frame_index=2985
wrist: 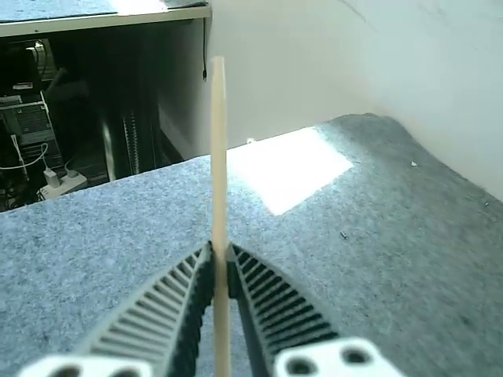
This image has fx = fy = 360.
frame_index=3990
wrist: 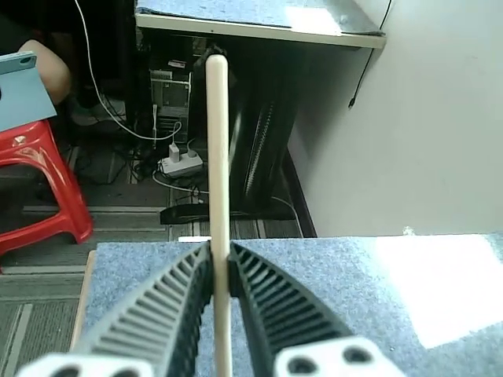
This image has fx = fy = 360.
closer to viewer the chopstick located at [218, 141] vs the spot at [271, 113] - the chopstick located at [218, 141]
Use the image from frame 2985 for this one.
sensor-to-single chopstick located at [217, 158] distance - 13.7 centimeters
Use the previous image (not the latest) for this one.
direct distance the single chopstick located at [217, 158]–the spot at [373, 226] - 28.7 centimeters
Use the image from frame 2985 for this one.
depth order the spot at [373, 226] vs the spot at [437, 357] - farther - the spot at [373, 226]
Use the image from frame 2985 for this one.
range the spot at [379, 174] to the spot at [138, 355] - 40.5 centimeters
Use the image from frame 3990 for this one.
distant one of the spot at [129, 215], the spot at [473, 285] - the spot at [129, 215]
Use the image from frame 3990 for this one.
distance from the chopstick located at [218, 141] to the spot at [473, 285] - 42.7 centimeters
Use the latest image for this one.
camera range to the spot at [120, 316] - 8.9 centimeters
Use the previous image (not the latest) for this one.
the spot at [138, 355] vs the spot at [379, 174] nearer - the spot at [138, 355]
